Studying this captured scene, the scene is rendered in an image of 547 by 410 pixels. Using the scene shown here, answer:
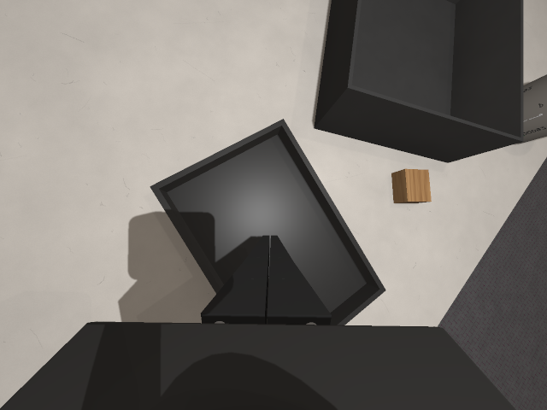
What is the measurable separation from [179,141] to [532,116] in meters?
0.418

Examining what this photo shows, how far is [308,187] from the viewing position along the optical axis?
0.695ft

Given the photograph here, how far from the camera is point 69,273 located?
0.546 ft

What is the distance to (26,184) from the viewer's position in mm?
166

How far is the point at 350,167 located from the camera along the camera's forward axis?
0.227m

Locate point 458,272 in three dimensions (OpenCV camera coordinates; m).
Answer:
(0.230, 0.083, 0.243)

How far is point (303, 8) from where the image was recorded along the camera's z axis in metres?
0.235

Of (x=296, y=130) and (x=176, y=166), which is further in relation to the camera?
(x=296, y=130)

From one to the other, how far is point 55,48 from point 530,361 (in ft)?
6.492

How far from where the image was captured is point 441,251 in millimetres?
241

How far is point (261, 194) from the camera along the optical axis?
0.201m

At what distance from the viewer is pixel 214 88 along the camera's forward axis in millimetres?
205

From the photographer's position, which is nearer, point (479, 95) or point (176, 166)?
point (176, 166)

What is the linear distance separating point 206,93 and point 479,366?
1.581 metres

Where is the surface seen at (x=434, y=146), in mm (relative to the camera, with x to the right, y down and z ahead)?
(182, -66, 221)

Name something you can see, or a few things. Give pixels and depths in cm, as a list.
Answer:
- block (411, 186): 21.8 cm
- bin (425, 71): 25.8 cm
- tray (268, 204): 20.2 cm

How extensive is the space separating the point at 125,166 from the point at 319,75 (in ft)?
0.754

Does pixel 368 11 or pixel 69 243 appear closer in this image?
pixel 69 243
